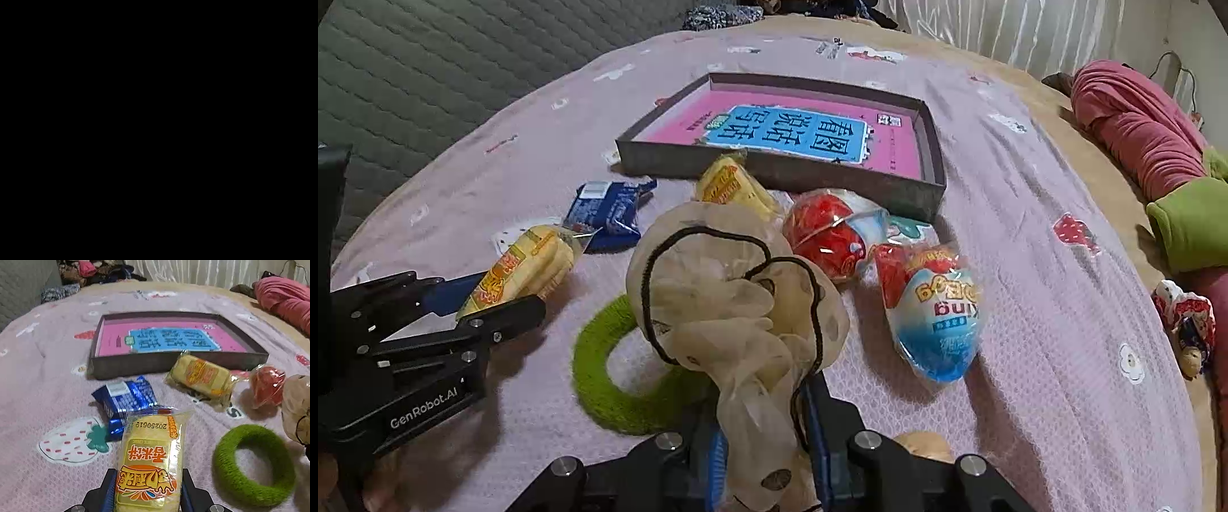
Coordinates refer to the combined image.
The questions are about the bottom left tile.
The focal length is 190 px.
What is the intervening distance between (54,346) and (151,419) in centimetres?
33.3

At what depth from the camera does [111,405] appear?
0.597 feet

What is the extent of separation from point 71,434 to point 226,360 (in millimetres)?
249

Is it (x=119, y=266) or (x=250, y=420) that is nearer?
(x=250, y=420)

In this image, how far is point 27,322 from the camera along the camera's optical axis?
530 mm

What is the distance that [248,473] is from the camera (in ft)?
0.442

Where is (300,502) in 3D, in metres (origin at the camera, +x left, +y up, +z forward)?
(-0.133, -0.092, 0.104)

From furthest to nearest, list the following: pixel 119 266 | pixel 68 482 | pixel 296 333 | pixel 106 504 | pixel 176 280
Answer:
pixel 176 280
pixel 119 266
pixel 296 333
pixel 68 482
pixel 106 504

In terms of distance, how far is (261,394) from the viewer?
0.193 meters

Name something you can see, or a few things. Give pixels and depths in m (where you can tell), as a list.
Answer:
- green fuzzy ring (254,469)
- yellow rice-cake packet (149,472): 0.097 m
- blue snack packet (126,399): 0.188 m
- dark shallow box (170,343): 0.357 m

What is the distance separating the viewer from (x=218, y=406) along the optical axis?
8.51 inches

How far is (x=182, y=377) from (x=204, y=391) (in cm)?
3.5

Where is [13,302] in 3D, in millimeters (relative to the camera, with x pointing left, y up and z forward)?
(691, 470, 686)

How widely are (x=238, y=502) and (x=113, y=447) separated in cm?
11.9

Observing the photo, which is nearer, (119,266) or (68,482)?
(68,482)

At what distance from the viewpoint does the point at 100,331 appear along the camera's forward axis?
37.8 cm

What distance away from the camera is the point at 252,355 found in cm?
29.2

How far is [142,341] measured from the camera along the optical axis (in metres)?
0.362
